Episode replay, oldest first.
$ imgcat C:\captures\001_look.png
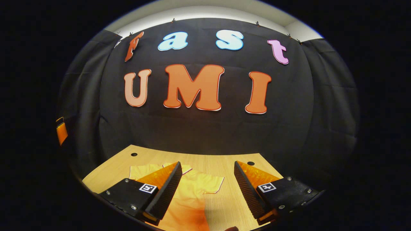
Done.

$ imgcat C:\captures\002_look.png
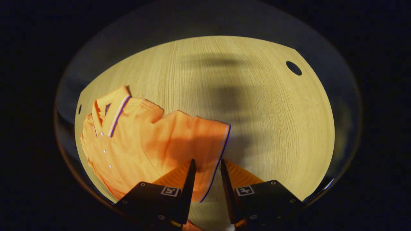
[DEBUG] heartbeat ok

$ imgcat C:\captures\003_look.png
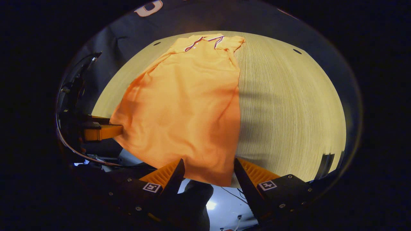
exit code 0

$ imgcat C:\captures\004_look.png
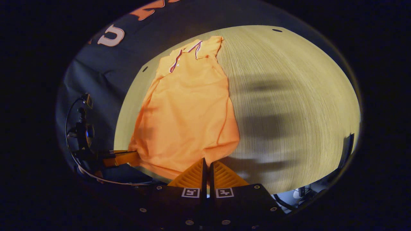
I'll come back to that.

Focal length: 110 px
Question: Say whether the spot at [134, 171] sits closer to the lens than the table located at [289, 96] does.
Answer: no

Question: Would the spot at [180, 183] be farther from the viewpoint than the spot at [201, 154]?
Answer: no

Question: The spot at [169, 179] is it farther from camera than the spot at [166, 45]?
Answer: no

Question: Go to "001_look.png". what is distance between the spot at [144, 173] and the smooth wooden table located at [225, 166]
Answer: It's about 45.8 cm.

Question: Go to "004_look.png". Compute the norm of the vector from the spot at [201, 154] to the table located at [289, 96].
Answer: roughly 18.0 cm

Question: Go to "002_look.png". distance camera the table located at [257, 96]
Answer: The table located at [257, 96] sits about 14.9 cm away.

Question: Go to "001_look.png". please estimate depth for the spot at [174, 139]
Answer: The camera is 66.9 cm from the spot at [174, 139].

